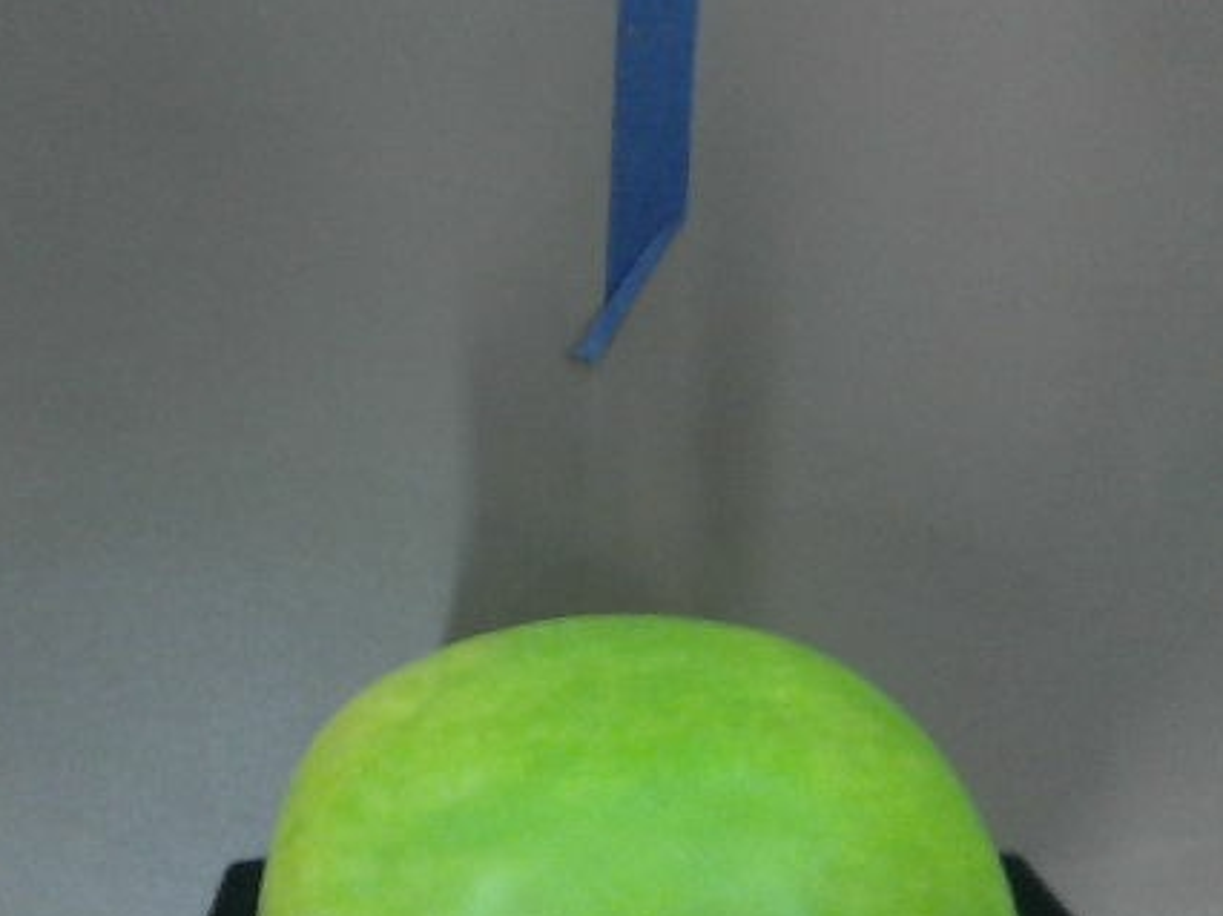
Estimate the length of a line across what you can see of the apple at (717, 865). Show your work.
Physical span ≈ 7.5 cm
Endpoints: (268, 865), (1000, 865)
Span in pixels = 1000 - 268 = 732 px
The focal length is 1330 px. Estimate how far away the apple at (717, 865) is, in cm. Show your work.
Distance from the camera = focal length × physical span / span in pixels = 1330 × 7.5 / 732 = 13.6 cm
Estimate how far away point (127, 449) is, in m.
0.180
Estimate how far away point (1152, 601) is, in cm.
16.6
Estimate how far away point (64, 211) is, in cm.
17.7
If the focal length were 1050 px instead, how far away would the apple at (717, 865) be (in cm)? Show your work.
Distance from the camera = focal length × physical span / span in pixels = 1050 × 7.5 / 732 = 10.8 cm
